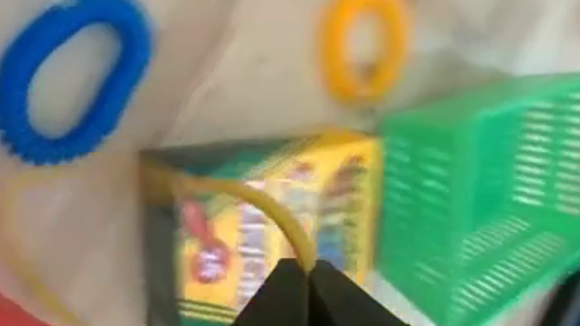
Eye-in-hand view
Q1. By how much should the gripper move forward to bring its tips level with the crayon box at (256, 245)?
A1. 8.3 cm or so.

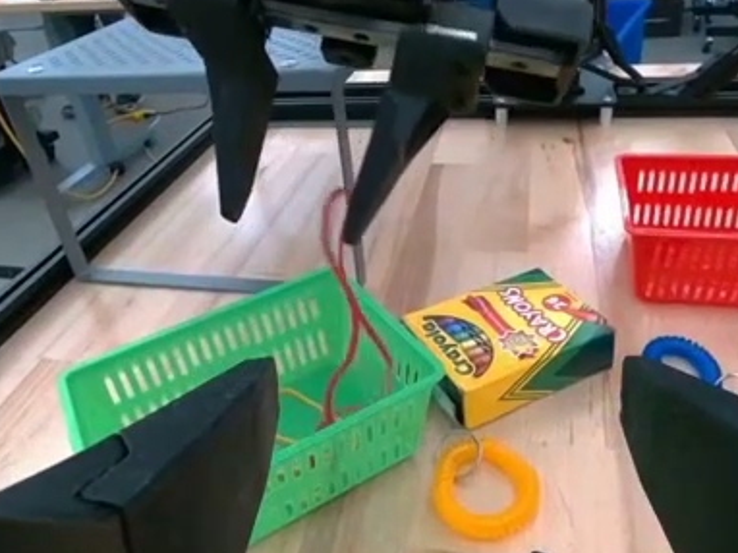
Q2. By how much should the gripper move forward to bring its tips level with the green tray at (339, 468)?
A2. 13.5 cm or so.

